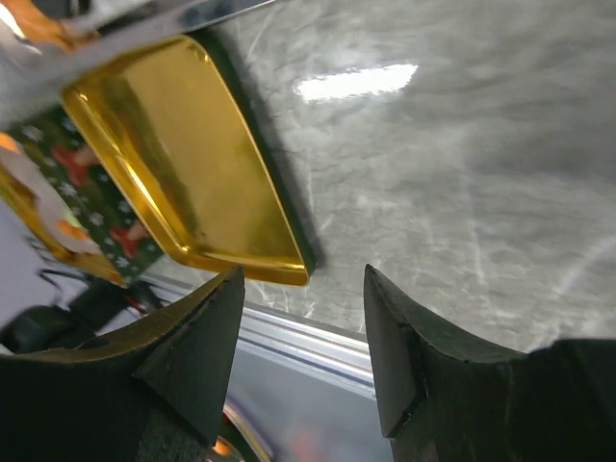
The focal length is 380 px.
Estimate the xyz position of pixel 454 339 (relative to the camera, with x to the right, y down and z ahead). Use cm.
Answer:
(2.9, 2.3, 7.8)

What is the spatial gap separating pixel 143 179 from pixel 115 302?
0.979 ft

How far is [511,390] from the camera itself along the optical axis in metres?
0.041

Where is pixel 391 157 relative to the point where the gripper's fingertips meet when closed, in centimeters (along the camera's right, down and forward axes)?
(4.2, -5.4, 3.6)

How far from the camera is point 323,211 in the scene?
0.234 meters

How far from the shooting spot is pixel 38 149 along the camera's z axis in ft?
0.944

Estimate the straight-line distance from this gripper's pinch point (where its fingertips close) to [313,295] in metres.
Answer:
0.157

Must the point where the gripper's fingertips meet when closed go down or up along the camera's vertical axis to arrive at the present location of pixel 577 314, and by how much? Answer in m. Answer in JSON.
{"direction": "down", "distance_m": 0.024}

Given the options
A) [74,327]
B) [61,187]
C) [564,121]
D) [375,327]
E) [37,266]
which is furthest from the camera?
[37,266]

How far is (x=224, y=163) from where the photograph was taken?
25.5 centimetres

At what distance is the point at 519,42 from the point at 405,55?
4.1cm

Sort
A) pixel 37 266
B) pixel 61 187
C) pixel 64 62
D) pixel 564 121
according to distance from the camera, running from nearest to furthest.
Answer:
pixel 564 121
pixel 64 62
pixel 61 187
pixel 37 266

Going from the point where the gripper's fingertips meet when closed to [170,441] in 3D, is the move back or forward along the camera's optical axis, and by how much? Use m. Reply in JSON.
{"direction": "back", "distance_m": 0.071}

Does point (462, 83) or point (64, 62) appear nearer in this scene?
point (462, 83)

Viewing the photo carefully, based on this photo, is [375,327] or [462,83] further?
[462,83]

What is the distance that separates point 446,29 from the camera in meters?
0.138

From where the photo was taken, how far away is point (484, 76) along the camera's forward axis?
141mm

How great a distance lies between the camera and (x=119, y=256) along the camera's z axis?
35.2 cm

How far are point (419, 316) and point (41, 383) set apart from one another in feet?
0.250

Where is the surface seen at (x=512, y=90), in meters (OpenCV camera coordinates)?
(0.073, -0.051, 0.140)

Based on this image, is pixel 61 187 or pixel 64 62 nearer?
pixel 64 62

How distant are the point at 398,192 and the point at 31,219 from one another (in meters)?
0.441

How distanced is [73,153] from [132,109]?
0.263 ft

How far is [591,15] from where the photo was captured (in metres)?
0.116

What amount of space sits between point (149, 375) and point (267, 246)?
0.741 feet

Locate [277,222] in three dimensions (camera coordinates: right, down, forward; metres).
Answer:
(-0.027, -0.004, 0.266)

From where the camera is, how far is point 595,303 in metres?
0.177
